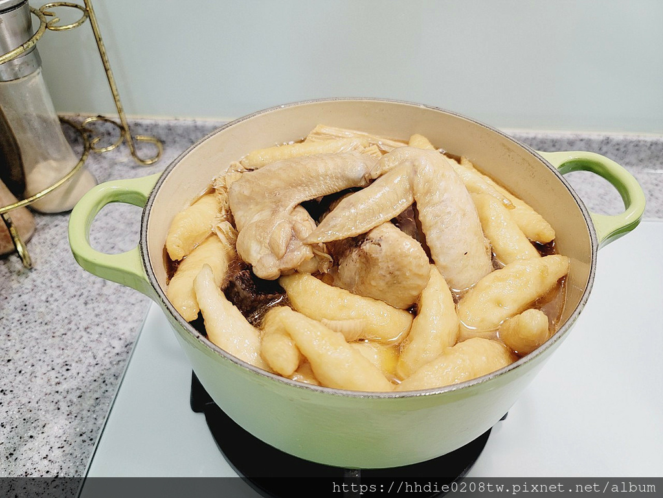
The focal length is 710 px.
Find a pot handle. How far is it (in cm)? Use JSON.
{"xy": [105, 260], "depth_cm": 37.1}
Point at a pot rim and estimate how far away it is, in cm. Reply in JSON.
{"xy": [351, 392], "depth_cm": 31.2}
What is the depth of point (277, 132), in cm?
49.5
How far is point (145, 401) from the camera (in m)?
0.473
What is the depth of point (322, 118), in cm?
49.5
